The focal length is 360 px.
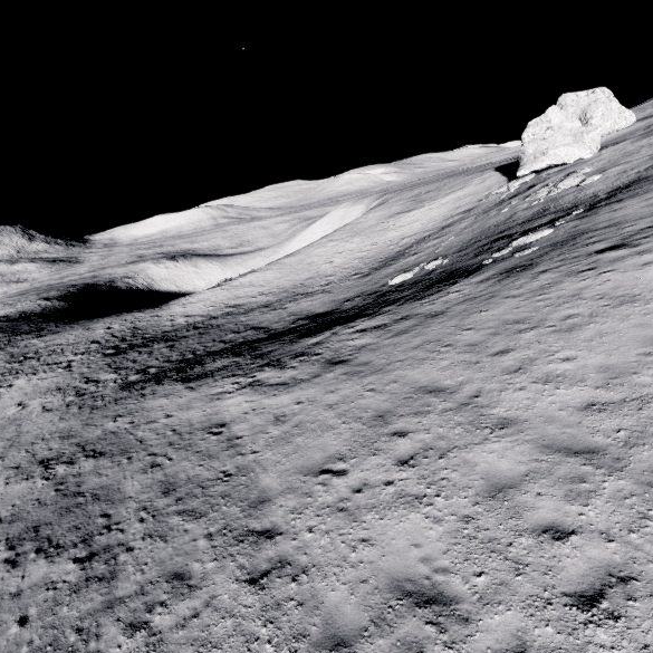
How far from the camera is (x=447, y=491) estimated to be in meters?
7.83

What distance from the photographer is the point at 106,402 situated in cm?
2245

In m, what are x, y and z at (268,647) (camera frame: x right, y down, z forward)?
(-1.03, 5.64, 6.39)

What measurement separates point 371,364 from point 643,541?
31.0 feet

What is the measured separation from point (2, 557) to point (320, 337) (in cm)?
1534

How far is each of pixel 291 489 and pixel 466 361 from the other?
21.9 feet

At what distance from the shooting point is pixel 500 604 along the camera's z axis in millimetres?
5751

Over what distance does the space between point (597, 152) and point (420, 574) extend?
43182 millimetres

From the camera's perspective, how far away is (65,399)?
2548cm

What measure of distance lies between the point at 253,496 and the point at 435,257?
24.3 metres

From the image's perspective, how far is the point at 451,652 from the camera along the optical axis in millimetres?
5460

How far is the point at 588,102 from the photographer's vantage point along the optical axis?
4264 centimetres

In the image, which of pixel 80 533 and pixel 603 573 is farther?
pixel 80 533

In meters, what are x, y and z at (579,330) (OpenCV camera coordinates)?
(7.35, 0.11, 10.66)

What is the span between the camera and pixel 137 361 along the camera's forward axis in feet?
101

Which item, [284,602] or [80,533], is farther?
[80,533]

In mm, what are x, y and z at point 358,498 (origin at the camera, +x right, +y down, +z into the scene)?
(748, 4049, 8571)

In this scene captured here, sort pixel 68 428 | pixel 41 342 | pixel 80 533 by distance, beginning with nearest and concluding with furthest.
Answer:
pixel 80 533, pixel 68 428, pixel 41 342

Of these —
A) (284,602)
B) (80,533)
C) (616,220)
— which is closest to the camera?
(284,602)

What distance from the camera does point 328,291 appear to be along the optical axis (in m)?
36.1

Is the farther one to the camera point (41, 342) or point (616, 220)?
point (41, 342)

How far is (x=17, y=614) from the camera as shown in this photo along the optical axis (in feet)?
29.1

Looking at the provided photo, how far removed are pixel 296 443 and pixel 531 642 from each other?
24.2ft
